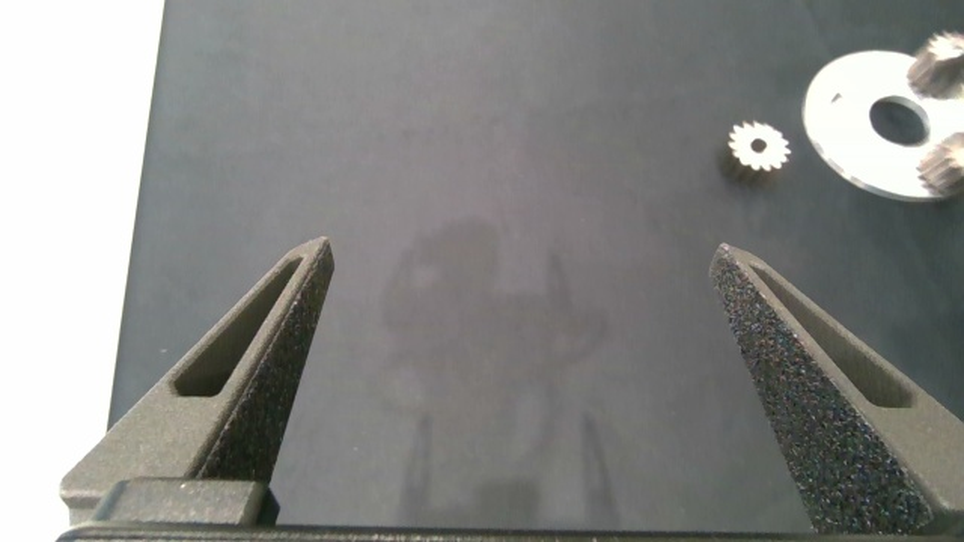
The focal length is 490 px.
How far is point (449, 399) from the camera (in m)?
0.329
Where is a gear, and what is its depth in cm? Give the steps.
Pixel: (758, 143)
Endpoints: (729, 151), (790, 151)
Apparent size = 790 - 729 = 61 px
Physical size ≈ 4.4 cm
Distance from the camera = focal length · physical size / apparent size = 490 · 4.4 / 61 = 35.3 cm
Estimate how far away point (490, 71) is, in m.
0.430
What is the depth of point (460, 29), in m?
0.448
